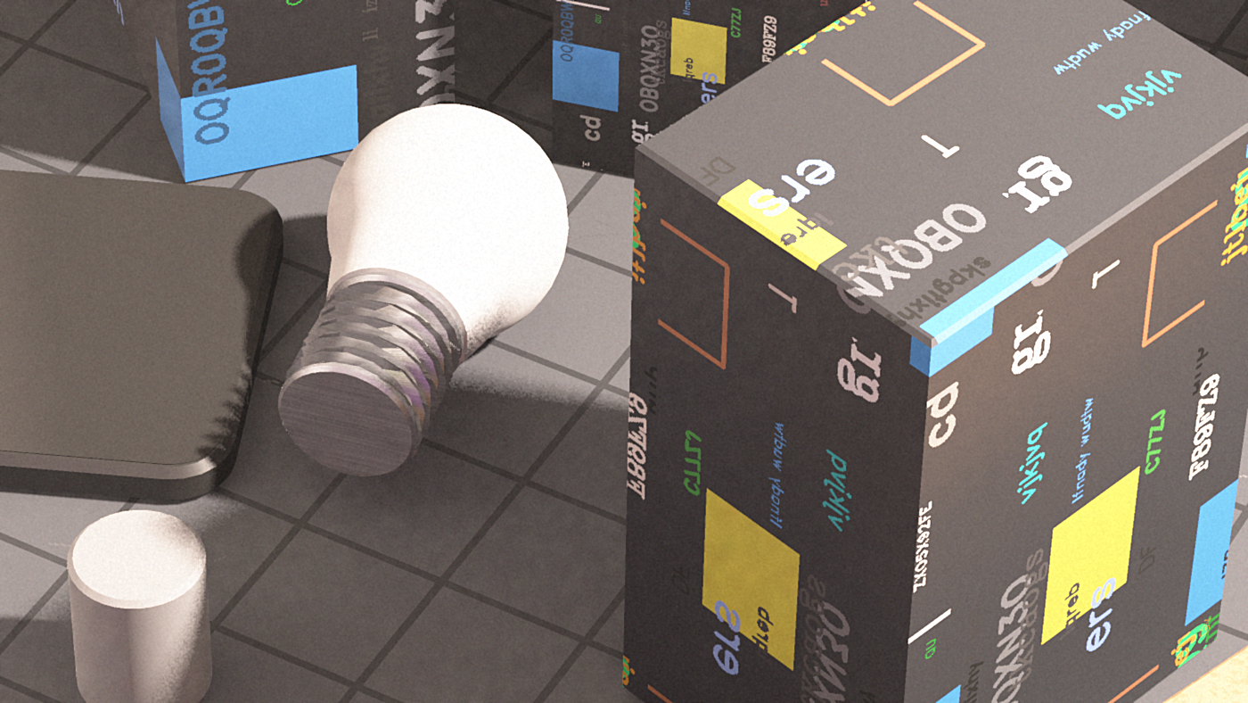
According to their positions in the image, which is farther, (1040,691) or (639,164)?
(1040,691)

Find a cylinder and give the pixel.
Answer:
[140, 610]

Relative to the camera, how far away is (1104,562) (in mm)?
815

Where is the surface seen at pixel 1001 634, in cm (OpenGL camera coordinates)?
(5.9, -4.4, -80.2)

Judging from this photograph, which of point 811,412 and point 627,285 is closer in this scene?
point 811,412

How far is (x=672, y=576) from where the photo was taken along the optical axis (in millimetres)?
822

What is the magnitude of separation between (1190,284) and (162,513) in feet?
0.573

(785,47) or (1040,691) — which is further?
(785,47)

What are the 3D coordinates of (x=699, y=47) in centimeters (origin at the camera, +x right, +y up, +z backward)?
(1.4, 5.5, -92.0)

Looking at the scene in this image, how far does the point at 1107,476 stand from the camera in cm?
80.0

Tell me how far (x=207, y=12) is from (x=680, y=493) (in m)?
0.160

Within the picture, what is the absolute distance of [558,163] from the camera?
0.948m

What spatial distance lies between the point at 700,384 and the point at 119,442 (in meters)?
0.135

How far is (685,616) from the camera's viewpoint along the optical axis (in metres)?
0.825

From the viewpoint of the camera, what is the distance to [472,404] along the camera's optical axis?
901mm

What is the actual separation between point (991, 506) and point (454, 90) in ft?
0.670

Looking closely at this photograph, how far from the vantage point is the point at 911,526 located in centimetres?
76.5

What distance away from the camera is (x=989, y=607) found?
794 millimetres
